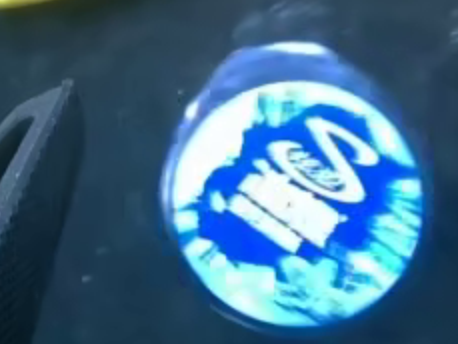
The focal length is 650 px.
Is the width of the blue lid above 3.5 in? no
